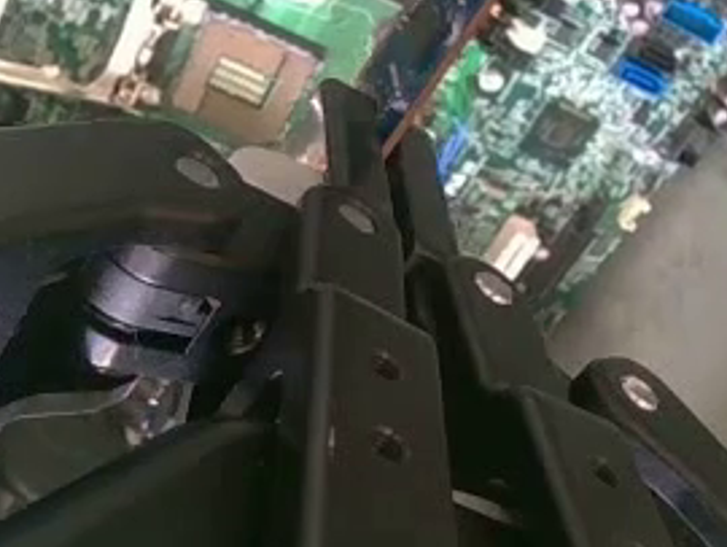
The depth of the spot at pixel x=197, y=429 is 9 cm.
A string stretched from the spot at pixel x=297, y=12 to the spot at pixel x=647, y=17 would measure 12 cm.
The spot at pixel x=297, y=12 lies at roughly 35 cm from the camera.
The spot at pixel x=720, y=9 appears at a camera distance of 36 cm.
